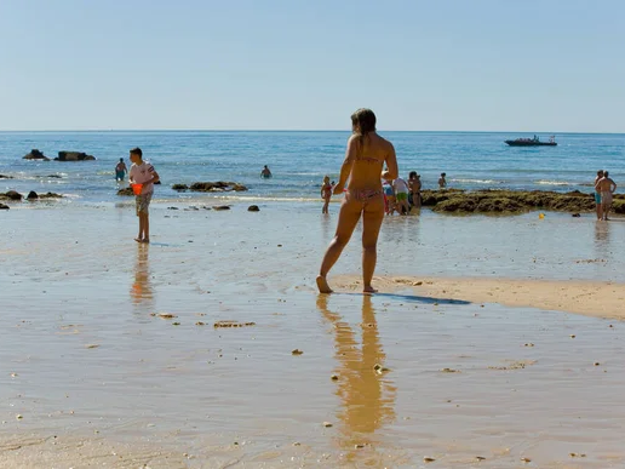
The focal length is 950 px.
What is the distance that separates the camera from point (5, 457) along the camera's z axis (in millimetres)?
4431

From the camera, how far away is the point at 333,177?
174ft

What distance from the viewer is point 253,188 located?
1669 inches

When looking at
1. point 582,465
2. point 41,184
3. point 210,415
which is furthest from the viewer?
point 41,184

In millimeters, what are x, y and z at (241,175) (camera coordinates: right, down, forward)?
(-4152, -3478, 55571)

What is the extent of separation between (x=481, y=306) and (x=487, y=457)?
14.9 feet

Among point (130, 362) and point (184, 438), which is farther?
point (130, 362)

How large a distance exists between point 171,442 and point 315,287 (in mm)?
5587

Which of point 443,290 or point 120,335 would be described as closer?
point 120,335

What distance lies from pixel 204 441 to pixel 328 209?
23737mm

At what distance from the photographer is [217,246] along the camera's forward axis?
14967 millimetres

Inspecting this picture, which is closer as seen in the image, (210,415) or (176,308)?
(210,415)

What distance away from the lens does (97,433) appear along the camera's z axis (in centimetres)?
481

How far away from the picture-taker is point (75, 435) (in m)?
4.77

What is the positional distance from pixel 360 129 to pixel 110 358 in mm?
3807

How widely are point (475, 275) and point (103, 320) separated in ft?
17.1

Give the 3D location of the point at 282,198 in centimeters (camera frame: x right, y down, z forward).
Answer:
(-112, -137, 3567)

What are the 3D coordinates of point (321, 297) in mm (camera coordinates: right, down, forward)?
(91, 628, 9453)

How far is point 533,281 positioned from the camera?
433 inches

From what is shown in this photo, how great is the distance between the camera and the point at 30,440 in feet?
15.4

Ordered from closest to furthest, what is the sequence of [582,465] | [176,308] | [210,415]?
[582,465]
[210,415]
[176,308]

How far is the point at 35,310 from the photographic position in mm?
8468

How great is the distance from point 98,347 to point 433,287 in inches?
175
